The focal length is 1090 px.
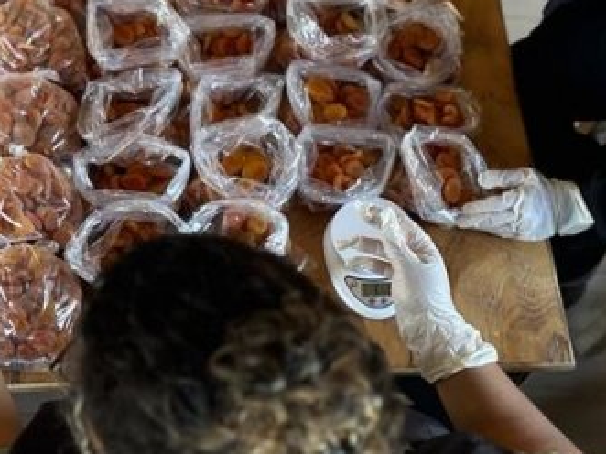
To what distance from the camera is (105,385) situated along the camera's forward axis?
2.24ft

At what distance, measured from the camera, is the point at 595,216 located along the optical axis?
143 cm

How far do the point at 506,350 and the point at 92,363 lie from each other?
695 mm

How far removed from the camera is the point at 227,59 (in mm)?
1453

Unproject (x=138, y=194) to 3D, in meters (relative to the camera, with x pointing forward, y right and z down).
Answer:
(1.31, -0.20, -0.04)

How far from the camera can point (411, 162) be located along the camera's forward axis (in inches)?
53.4

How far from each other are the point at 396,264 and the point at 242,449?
0.61m

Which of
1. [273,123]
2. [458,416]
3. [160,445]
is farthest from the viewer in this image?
[273,123]

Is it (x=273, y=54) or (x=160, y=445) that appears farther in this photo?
(x=273, y=54)

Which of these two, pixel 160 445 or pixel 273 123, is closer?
pixel 160 445

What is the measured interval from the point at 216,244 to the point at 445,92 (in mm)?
808

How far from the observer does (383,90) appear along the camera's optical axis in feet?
4.84

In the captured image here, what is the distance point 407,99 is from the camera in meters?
1.46

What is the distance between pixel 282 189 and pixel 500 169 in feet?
0.98

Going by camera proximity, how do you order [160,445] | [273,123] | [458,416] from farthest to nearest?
[273,123] > [458,416] > [160,445]

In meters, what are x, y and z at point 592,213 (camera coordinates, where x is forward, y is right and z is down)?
(1.42, 0.37, -0.02)

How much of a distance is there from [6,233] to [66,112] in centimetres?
21

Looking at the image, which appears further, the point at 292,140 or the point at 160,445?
the point at 292,140

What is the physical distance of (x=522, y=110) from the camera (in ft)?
5.56

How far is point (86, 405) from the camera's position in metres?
0.71

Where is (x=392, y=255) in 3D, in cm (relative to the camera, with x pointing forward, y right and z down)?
(126, 10, 3)

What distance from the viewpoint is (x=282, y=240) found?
1.27 metres

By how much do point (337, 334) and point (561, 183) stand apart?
0.78 m
